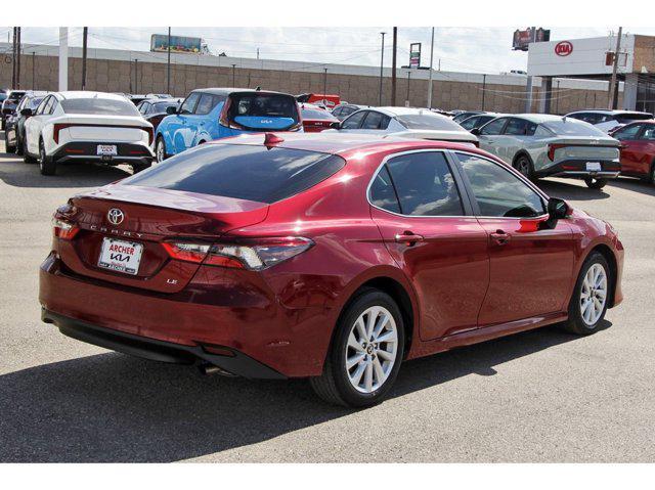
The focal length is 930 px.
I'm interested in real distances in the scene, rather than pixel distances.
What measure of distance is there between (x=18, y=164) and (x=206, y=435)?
1675 centimetres

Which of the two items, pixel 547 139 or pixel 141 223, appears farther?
pixel 547 139

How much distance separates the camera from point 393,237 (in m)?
5.46

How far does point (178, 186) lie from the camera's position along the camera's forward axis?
5.46 metres

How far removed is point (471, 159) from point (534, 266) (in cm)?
92

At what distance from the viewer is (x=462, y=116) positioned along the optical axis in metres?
34.2

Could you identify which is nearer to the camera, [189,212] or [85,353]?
[189,212]

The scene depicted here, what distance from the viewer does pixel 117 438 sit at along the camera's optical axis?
4.64 m

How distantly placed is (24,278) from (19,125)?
1425 centimetres

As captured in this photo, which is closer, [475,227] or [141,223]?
[141,223]

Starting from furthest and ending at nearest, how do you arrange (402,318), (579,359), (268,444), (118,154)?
(118,154), (579,359), (402,318), (268,444)

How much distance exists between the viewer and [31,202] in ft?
47.0

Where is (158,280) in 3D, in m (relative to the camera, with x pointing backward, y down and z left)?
(-4.82, 0.19, 0.88)

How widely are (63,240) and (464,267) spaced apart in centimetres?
248

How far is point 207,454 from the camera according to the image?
14.7 feet

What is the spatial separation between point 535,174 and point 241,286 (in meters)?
15.6

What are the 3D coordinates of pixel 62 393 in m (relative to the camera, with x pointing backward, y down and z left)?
(-5.32, 0.85, 1.51)

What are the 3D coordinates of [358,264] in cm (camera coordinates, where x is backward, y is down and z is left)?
(-514, 11, -17)

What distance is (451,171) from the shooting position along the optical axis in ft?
20.4

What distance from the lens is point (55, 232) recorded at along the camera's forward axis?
5.46m

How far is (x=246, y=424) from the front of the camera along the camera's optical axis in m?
4.99

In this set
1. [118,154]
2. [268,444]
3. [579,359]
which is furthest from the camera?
[118,154]

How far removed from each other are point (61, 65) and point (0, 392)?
3355cm
